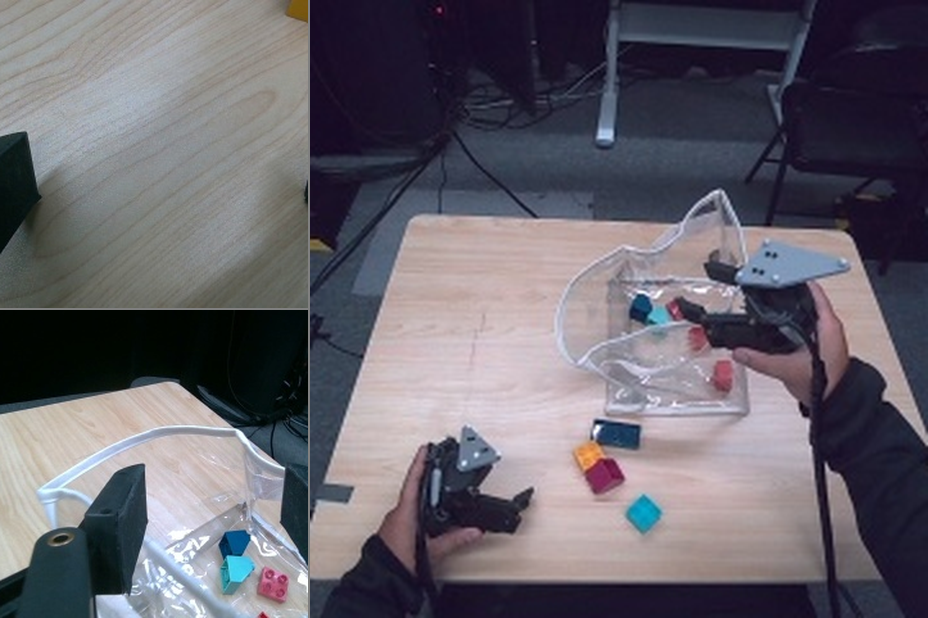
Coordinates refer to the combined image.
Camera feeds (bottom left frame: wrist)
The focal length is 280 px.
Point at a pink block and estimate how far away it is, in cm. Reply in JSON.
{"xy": [272, 582], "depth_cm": 32.7}
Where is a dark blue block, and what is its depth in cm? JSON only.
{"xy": [235, 543], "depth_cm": 33.5}
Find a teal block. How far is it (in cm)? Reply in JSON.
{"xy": [235, 572], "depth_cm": 30.6}
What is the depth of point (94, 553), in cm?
7.0
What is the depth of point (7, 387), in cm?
117.7
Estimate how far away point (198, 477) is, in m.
0.448
